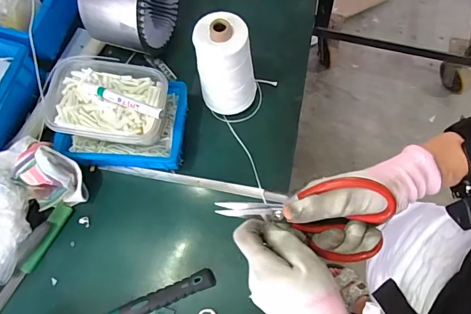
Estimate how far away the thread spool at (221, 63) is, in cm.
58.8
